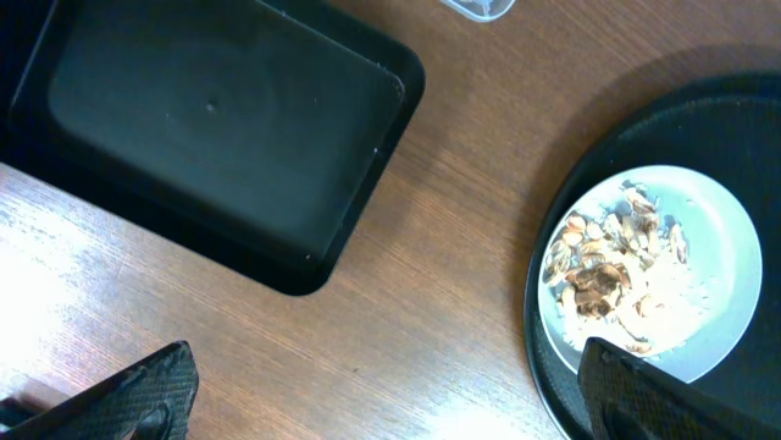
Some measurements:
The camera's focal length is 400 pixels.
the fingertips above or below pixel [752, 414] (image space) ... above
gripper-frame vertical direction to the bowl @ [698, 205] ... down
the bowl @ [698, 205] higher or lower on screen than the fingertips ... higher
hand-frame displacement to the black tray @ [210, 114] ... left: 13.4 cm, up: 1.5 cm, forward: 22.6 cm
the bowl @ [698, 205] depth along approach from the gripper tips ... 21.9 cm
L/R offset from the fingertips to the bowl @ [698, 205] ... right: 24.7 cm
